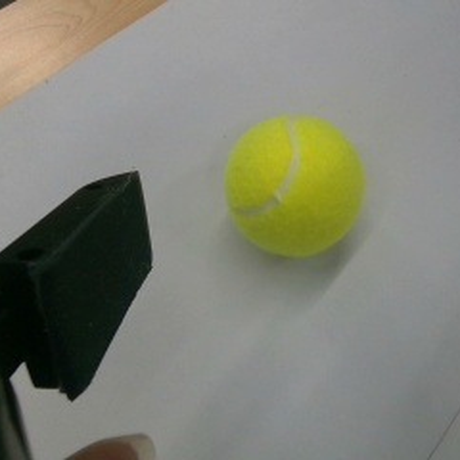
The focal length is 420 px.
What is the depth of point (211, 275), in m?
0.210
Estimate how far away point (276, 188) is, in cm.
16.8
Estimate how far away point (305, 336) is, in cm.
20.1
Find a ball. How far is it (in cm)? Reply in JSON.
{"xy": [294, 184], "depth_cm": 16.7}
